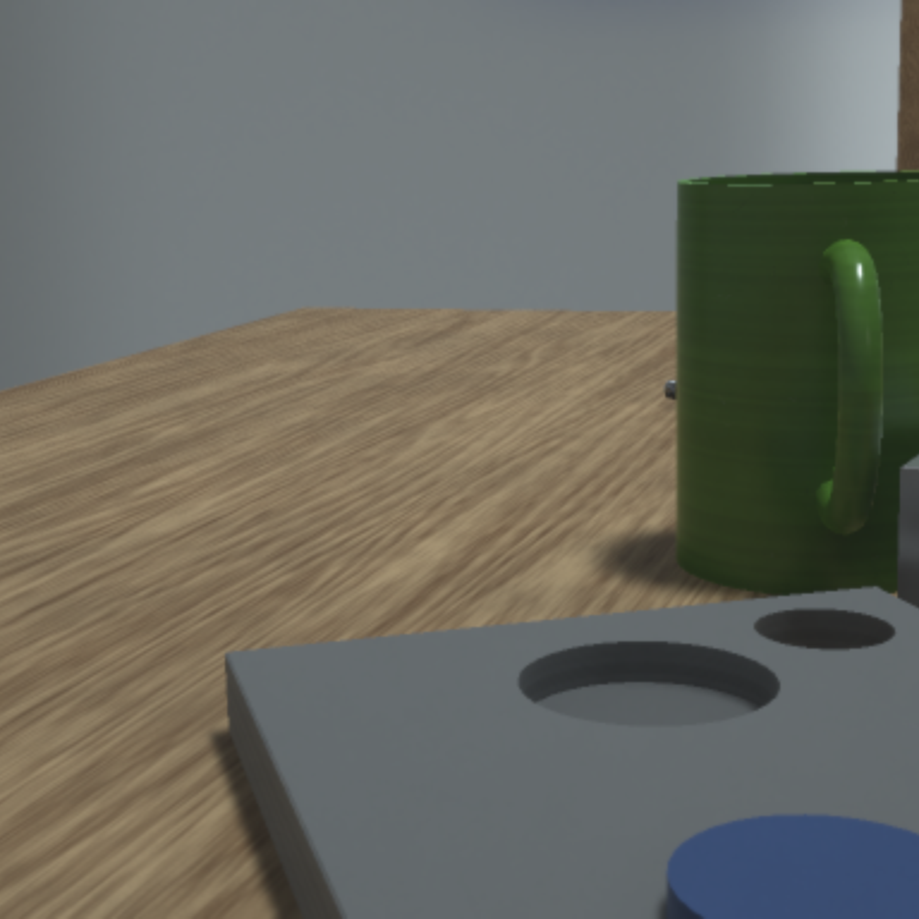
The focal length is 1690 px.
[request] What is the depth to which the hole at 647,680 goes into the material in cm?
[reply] 0.9
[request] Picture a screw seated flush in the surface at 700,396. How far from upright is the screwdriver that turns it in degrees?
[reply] 90
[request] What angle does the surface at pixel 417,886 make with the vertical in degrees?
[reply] 90
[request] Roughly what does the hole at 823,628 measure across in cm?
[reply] 2.8
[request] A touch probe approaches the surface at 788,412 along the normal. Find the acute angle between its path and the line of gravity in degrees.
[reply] 90
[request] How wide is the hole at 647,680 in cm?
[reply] 4.9
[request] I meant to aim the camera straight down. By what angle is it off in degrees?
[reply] 78
